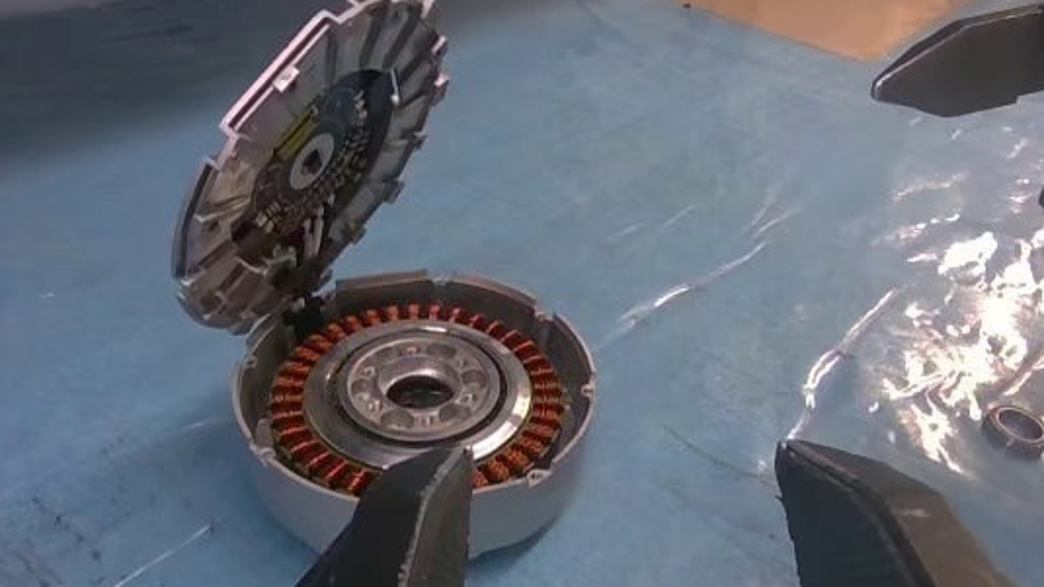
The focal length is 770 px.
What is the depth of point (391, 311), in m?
0.225
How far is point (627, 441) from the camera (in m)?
0.233
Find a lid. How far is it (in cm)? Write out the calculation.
Pixel: (324, 133)
Endpoints: (185, 311), (432, 6)
Span in pixels = sqrt((432 - 185)^2 + (311 - 6)^2) = 392 px
Physical span: about 8.7 cm
Depth = focal length * physical span / span in pixels = 770 * 8.7 / 392 = 17.1 cm
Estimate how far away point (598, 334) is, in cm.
27.1
